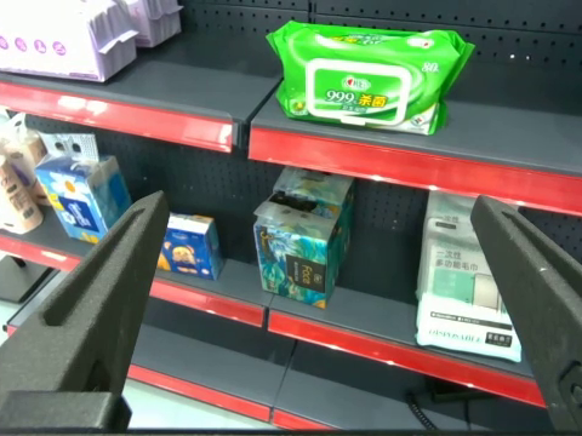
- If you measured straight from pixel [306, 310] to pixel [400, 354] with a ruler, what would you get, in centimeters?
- That's roughly 18.3cm.
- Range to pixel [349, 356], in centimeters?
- I'd say 105.9cm.
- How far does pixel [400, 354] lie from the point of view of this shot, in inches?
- About 27.4in.
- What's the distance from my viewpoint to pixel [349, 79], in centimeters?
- Looks like 43.7cm.
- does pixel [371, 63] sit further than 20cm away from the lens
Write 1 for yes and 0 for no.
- 1
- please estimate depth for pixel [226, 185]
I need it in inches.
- It's about 36.7in away.
